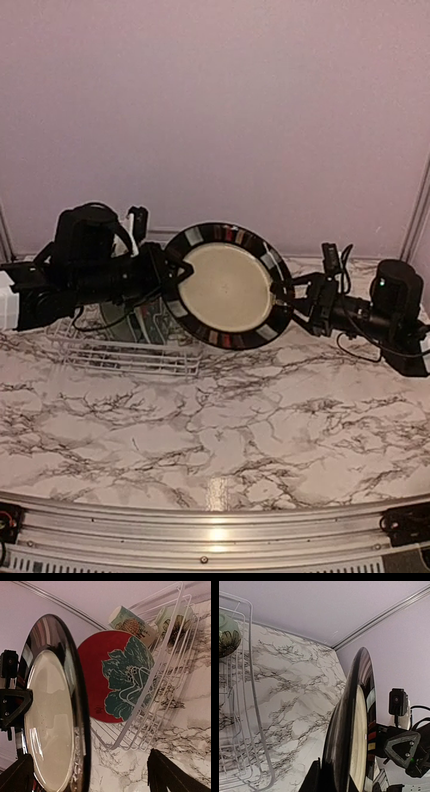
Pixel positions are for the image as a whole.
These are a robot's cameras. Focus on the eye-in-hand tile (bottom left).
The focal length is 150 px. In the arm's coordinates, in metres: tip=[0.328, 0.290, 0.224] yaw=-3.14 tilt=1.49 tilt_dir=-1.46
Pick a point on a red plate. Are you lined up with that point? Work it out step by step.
Red plate: pixel (121, 677)
Where the gripper would land if lowered straight down: (199, 781)
Gap right in the image ≈ -0.026 m
Gap up in the image ≈ 0.251 m
Image right, in the arm's axes = (cos(yaw), sin(yaw)) = (cos(-3.14), sin(-3.14)) = (-1.000, -0.002)
Image up, in the arm's axes = (-sin(yaw), cos(yaw)) = (0.002, -1.000)
Move = gap right × image right + gap up × image up = -0.026 × (-1.000, -0.002) + 0.251 × (0.002, -1.000) = (0.027, -0.251) m
Goal = tip + move = (0.328, 0.290) + (0.027, -0.251) = (0.355, 0.039) m
Length of the move = √(0.027² + (-0.251)²) = 0.252 m
Lined up (within 0.02 m)? 0.252 ≥ 0.02, so no
